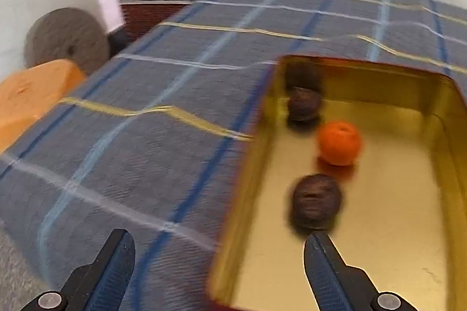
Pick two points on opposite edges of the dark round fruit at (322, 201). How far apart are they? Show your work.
Physical span ≈ 3.4 cm
Edges: (291, 201), (342, 201)
Span in pixels = 342 − 291 = 51 px
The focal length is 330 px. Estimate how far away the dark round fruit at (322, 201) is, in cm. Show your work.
Distance from the camera = focal length × physical span / span in pixels = 330 × 3.4 / 51 = 22.0 cm
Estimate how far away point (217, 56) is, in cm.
40.9
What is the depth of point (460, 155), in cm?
22.3
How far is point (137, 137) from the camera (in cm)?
29.6
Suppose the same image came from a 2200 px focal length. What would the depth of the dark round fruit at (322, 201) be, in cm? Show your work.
Distance from the camera = focal length × physical span / span in pixels = 2200 × 3.4 / 51 = 146.7 cm
